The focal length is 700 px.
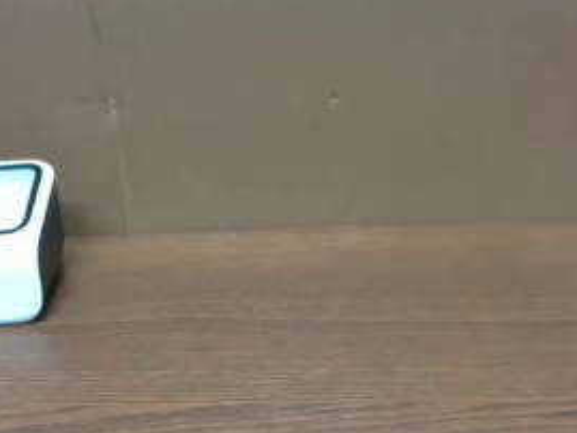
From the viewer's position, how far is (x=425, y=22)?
0.572m

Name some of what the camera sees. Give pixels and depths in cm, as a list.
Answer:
- cardboard wall (425, 46): 57.9 cm

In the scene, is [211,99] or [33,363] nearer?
[33,363]

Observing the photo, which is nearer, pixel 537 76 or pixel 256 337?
pixel 256 337

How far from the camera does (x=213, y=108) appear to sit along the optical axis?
23.82 inches

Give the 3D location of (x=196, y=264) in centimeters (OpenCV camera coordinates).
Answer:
(-7.8, 4.1, 57.9)

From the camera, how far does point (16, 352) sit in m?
0.466

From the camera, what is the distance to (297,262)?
0.574 m

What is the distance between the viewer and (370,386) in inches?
16.33

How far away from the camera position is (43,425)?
0.391 metres

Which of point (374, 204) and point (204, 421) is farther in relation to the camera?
point (374, 204)

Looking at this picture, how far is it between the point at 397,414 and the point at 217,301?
7.13 inches

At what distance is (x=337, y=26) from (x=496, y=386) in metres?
0.313

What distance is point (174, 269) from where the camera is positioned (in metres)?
0.572

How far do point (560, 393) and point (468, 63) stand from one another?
29.0 centimetres

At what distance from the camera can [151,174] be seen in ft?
2.069

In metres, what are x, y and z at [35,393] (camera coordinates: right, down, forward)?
(-0.158, 0.110, 0.420)

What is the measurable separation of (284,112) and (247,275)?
0.482 feet
